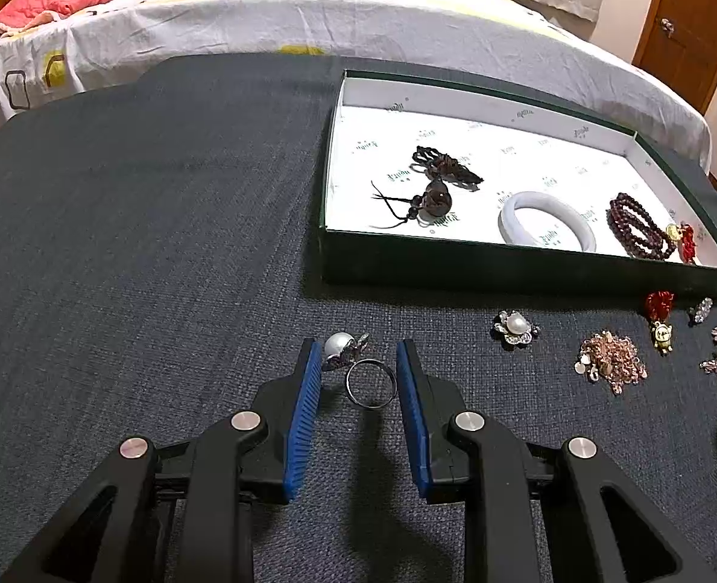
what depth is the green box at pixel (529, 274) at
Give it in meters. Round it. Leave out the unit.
0.17
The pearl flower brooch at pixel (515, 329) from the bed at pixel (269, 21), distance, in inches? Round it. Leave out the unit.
22
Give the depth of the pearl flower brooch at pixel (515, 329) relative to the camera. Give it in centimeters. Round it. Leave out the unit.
17
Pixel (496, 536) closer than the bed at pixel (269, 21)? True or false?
True
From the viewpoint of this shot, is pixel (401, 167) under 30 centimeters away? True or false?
True
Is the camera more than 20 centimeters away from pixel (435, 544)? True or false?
False
